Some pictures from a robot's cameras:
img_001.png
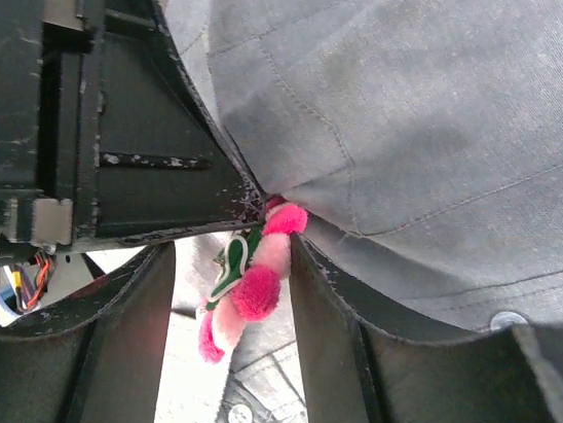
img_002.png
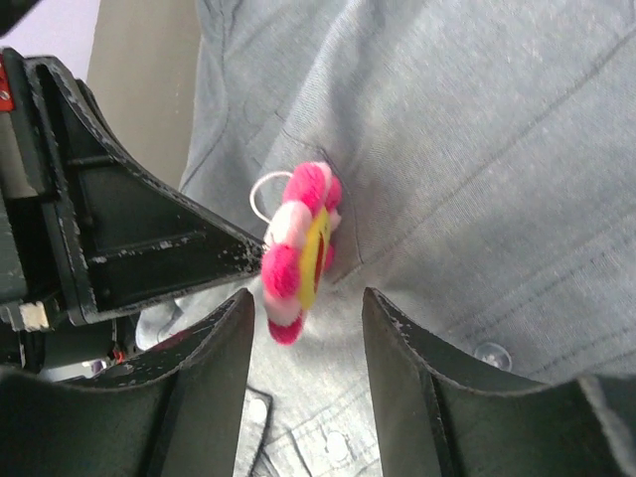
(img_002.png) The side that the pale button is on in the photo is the right.
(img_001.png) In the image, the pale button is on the right.
